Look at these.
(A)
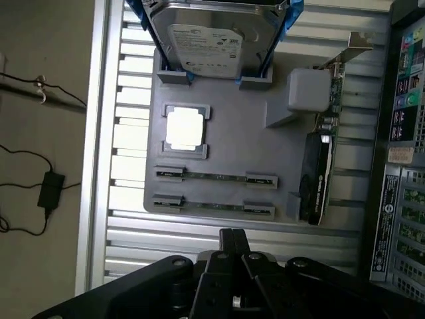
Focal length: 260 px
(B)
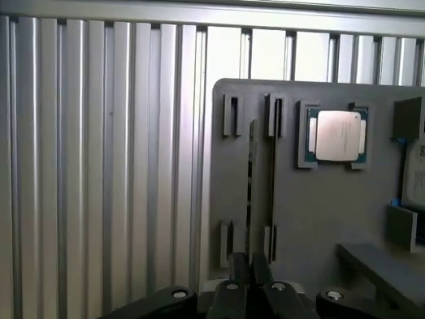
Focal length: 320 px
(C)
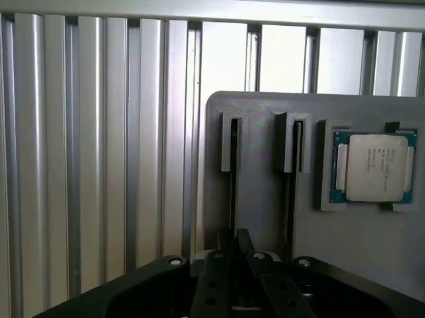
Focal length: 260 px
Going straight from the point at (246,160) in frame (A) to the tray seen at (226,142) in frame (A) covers 1.3 inches.
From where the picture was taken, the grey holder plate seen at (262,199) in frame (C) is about 6.8 inches away.
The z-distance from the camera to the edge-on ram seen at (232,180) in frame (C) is 6.0 inches.
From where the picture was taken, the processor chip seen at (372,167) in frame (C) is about 6.2 inches away.
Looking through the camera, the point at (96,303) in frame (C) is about 3.0 inches away.
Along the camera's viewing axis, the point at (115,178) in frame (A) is 13.2 inches out.
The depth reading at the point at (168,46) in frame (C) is 6.8 inches.
